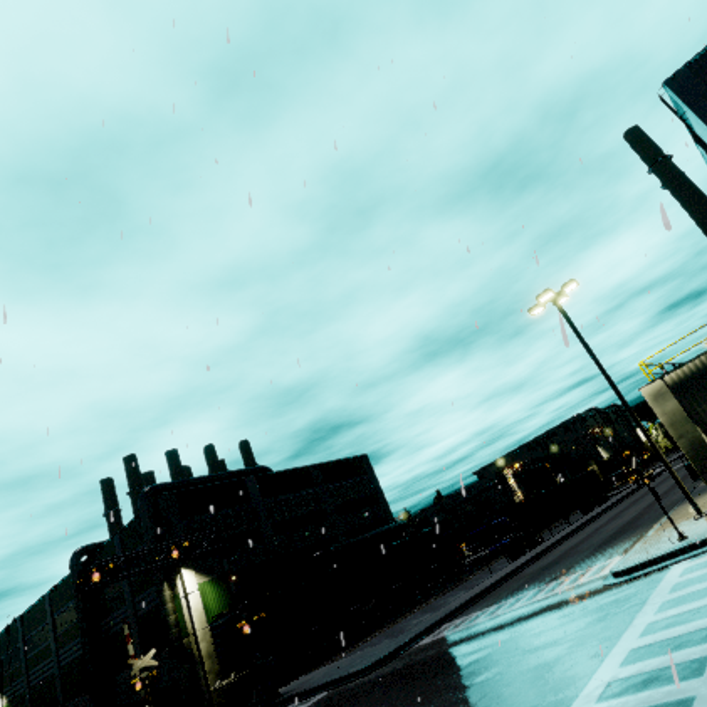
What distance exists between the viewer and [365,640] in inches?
1489

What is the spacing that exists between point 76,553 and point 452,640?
41424 mm

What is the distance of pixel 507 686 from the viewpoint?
12908mm

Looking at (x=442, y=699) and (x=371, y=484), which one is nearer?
(x=442, y=699)

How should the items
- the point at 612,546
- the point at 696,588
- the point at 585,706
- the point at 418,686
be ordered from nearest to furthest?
the point at 585,706
the point at 696,588
the point at 418,686
the point at 612,546

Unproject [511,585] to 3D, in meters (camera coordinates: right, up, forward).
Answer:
(8.68, -12.37, 30.71)

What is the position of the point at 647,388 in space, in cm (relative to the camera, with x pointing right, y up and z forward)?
(1197, -129, 2187)

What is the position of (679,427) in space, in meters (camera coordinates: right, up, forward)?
(12.75, -2.73, 21.16)

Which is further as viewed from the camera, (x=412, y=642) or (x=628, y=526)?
(x=628, y=526)

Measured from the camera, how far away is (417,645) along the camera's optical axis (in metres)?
25.8

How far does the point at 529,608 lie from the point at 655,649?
36.7ft

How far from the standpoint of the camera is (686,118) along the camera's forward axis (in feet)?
80.0

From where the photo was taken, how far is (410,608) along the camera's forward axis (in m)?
42.7

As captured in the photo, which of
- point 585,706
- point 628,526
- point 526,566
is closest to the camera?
point 585,706

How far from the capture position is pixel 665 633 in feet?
36.3

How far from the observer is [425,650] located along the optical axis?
23.3 m

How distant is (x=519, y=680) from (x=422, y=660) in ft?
31.3

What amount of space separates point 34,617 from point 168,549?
132 ft

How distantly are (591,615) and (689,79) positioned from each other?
2025 cm

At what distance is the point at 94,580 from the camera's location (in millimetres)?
27069

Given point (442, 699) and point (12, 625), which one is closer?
point (442, 699)

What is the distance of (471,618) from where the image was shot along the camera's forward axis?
84.7 feet

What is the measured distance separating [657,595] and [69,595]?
5531cm
